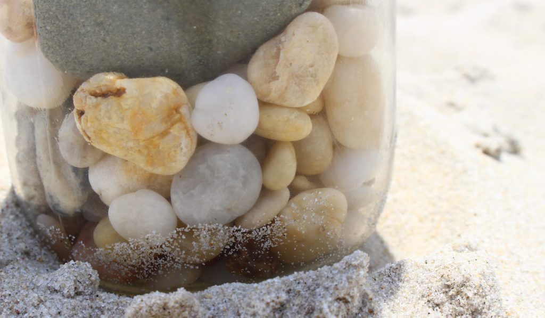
How far back from the lens is the pebble at (137, 120)? Use a full sentence.
The camera sees the pebble at (137, 120) at a depth of 7.1 inches.
How far from the camera would you say the gray stone at (55, 167) is? Use a full sentence.
Seen from the camera, the gray stone at (55, 167) lies at a depth of 8.0 inches.
What's the camera depth reading for the smooth round white pebble at (216, 184)? Use a full sentence.
The camera sees the smooth round white pebble at (216, 184) at a depth of 7.3 inches.
Give me the direct distance from the smooth round white pebble at (216, 184) to the pebble at (137, 120). Use a full sentence.
The distance from the smooth round white pebble at (216, 184) to the pebble at (137, 120) is 0.9 inches.
What's the z-distance of the spot at (193, 58) from the camera? Use a full sentence.
The camera sees the spot at (193, 58) at a depth of 7.3 inches.
How far is the spot at (504, 258) from where the picture was taken? Use a full sentence.
Relative to the camera, the spot at (504, 258) sits at a depth of 8.8 inches.
What depth does the camera see the spot at (303, 250) at? Use a full sentence.
The spot at (303, 250) lies at roughly 8.0 inches from the camera.
Measure the gray stone at (55, 167) to the spot at (283, 198), straight line. Use a full sentence.
The estimated distance from the spot at (283, 198) to the gray stone at (55, 167) is 2.3 inches.
